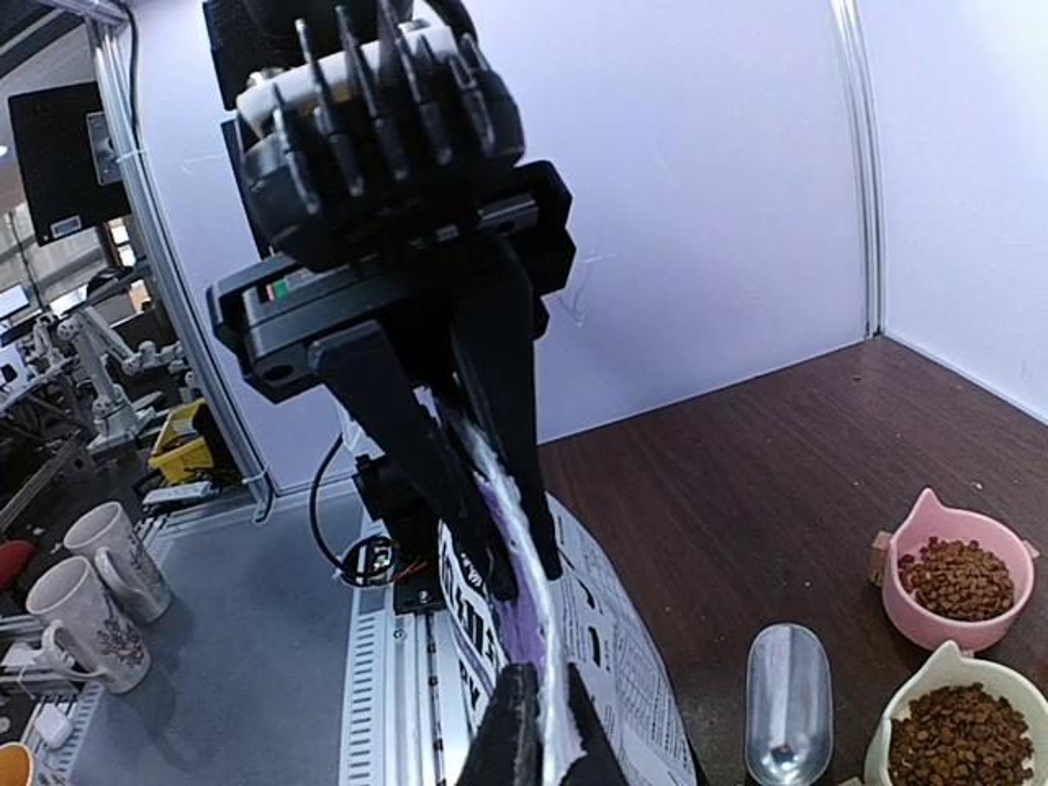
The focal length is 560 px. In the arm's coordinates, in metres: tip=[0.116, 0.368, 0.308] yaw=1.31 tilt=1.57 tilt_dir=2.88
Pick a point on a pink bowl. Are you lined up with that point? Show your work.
Pink bowl: pixel (926, 629)
Spot straight below the gripper: (541, 686)
Gap right in the image ≈ 0.229 m
Gap up in the image ≈ 0.146 m
Image right, in the arm's axes = (cos(yaw), sin(yaw)) = (cos(1.31), sin(1.31)) = (0.258, 0.966)
Image up, in the arm's axes = (-sin(yaw), cos(yaw)) = (-0.966, 0.258)
Move = gap right · image right + gap up · image up = 0.229 · (0.258, 0.966) + 0.146 · (-0.966, 0.258) = (-0.082, 0.259) m
Target = tip + move = (0.116, 0.368) + (-0.082, 0.259) = (0.034, 0.627) m
Length of the move = √((-0.082)² + 0.259²) = 0.272 m
Lined up (within 0.02 m)? 0.272 ≥ 0.02, so no
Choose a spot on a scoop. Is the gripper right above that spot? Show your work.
Scoop: pixel (788, 675)
Spot straight below the gripper: (541, 686)
Gap right in the image ≈ 0.116 m
Gap up in the image ≈ 0.144 m
Image right, in the arm's axes = (cos(yaw), sin(yaw)) = (cos(1.31), sin(1.31)) = (0.258, 0.966)
Image up, in the arm's axes = (-sin(yaw), cos(yaw)) = (-0.966, 0.258)
Move = gap right · image right + gap up · image up = 0.116 · (0.258, 0.966) + 0.144 · (-0.966, 0.258) = (-0.109, 0.149) m
Target = tip + move = (0.116, 0.368) + (-0.109, 0.149) = (0.007, 0.517) m
Length of the move = √((-0.109)² + 0.149²) = 0.185 m
Lined up (within 0.02 m)? 0.185 ≥ 0.02, so no
